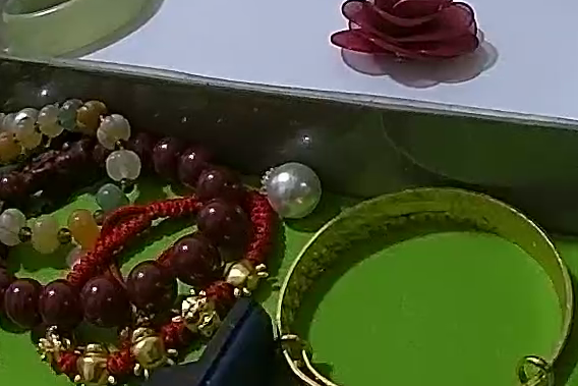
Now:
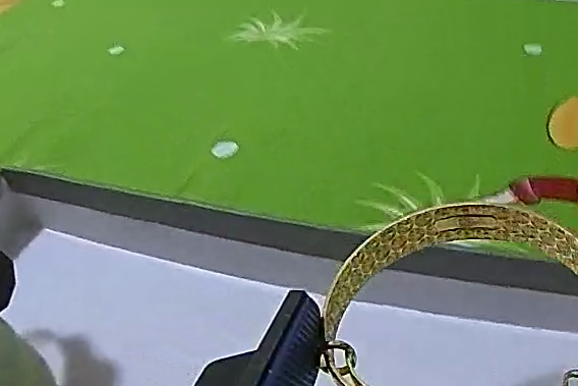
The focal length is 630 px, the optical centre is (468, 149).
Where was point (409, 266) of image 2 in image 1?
out of view
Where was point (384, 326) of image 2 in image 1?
out of view
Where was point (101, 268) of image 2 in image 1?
out of view
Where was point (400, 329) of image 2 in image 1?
out of view
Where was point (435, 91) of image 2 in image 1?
out of view
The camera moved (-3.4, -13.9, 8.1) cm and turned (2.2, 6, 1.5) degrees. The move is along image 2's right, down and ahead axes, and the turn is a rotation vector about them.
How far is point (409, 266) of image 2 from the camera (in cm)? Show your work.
In image 1: out of view, so can't triangulate
Depth ≈ 19.7 cm
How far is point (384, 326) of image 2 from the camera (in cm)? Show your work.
In image 1: out of view, so can't triangulate
Depth ≈ 20.0 cm
